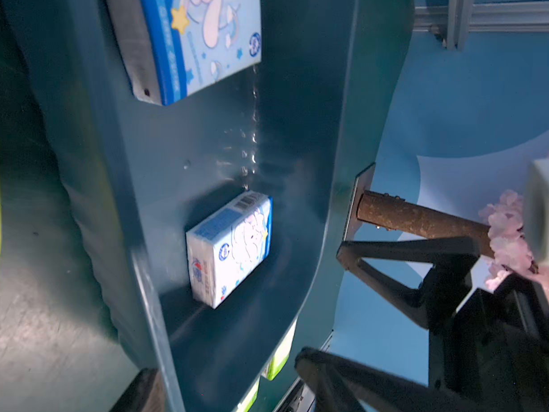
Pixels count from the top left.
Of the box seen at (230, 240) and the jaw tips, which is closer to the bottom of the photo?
The jaw tips are nearer the bottom of the photo than the box seen at (230, 240).
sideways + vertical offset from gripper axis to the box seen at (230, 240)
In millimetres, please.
It's 7 mm to the left and 25 mm down in the gripper's frame.
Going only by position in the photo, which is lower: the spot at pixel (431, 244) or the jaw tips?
In the photo, the jaw tips appear lower than the spot at pixel (431, 244).
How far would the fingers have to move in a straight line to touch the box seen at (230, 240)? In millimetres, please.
Estimated at 104 mm.
